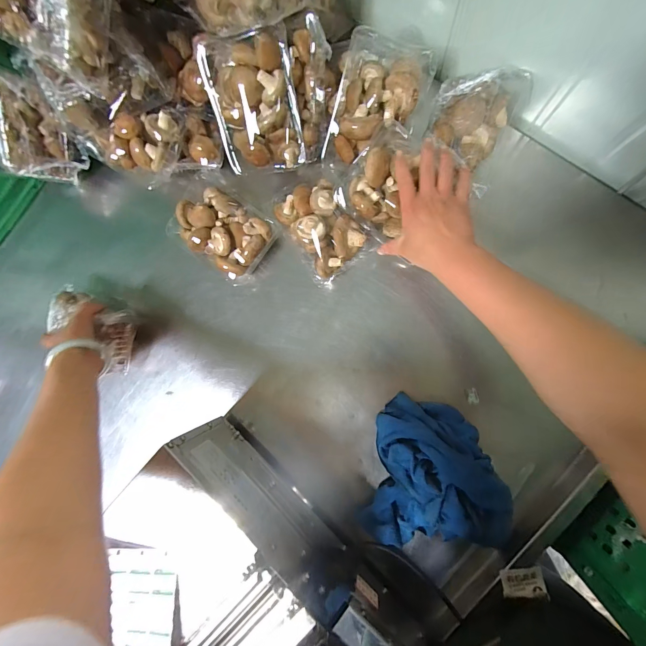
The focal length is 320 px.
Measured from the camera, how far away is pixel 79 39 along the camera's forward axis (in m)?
0.368

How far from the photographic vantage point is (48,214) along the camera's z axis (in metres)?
0.647

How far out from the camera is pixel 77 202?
2.125ft

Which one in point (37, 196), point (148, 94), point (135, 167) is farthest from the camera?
point (37, 196)

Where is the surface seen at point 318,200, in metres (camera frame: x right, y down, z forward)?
(-0.006, -0.185, 0.476)

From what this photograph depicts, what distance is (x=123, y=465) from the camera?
55.9 cm

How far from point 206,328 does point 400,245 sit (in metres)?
0.354

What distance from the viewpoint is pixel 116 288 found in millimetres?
584

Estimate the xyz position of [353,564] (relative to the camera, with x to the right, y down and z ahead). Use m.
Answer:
(0.044, 0.348, 0.454)

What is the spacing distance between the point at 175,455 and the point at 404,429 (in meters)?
0.310

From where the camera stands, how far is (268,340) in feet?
1.781

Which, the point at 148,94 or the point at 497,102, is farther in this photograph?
the point at 148,94

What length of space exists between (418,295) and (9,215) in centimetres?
77.9

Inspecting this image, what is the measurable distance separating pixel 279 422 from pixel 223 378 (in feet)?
0.406

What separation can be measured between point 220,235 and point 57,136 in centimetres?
33.0

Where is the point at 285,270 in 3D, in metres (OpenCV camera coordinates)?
(-0.066, -0.092, 0.545)

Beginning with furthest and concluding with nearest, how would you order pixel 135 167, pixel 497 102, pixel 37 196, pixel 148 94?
pixel 37 196 > pixel 135 167 > pixel 148 94 > pixel 497 102

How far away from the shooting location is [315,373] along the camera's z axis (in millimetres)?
528

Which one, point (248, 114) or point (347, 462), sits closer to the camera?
point (248, 114)

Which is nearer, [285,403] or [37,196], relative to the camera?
[285,403]

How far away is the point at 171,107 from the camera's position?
18.84 inches

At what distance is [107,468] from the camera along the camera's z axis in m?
0.564

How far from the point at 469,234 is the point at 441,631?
544 mm
